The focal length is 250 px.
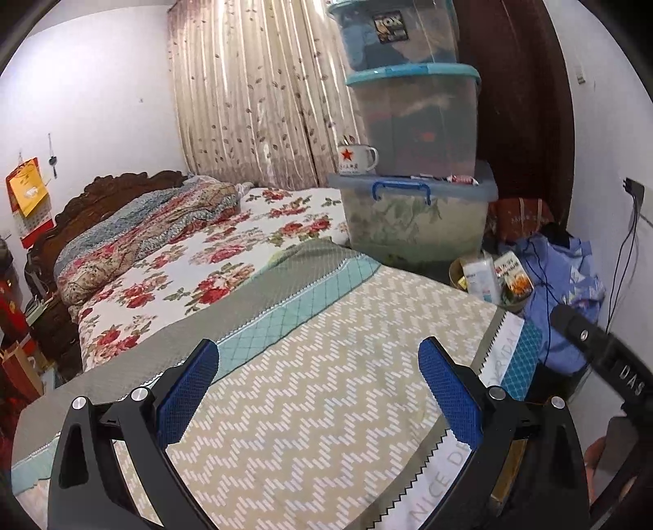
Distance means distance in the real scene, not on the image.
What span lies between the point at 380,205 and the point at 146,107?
248.8cm

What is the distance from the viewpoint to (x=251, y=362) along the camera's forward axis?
1.211ft

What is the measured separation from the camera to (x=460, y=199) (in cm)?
51.1

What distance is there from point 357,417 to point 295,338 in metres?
0.179

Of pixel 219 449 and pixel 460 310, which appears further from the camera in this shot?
pixel 460 310

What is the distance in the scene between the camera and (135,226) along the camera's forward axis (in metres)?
1.412

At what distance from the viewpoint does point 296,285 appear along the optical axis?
0.564 metres

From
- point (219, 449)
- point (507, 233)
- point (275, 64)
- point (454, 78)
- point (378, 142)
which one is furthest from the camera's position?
point (275, 64)

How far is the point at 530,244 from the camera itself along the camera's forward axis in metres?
0.732

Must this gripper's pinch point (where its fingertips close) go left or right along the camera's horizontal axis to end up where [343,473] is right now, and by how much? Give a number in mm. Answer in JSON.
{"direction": "right", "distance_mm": 25}

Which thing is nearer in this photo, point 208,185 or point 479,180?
point 479,180

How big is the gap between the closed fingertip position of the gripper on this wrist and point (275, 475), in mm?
206

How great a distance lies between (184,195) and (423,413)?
79.43 inches

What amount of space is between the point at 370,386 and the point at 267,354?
0.566 feet

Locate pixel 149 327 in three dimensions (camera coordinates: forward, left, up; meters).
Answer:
(0.595, 0.496, -0.159)

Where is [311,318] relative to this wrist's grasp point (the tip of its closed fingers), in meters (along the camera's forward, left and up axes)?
(0.323, 0.016, -0.047)

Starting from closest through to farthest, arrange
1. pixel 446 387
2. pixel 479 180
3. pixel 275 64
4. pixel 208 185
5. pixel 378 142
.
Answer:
pixel 446 387 → pixel 479 180 → pixel 378 142 → pixel 275 64 → pixel 208 185

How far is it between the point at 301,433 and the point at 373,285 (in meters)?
0.337

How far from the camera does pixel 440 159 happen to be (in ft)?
1.806

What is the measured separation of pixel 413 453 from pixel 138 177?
2.559m

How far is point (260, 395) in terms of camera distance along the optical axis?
0.309 metres

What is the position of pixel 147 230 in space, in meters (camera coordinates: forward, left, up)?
(1.300, 1.093, 0.274)

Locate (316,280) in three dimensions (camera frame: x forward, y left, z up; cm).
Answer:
(57.2, 0.9, -1.6)

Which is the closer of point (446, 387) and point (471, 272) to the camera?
point (446, 387)

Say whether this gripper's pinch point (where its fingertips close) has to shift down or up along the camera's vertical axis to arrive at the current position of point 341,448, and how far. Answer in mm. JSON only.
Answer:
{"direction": "down", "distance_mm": 161}

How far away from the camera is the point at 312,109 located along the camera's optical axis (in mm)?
1214

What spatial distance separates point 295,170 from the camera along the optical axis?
153.5 cm
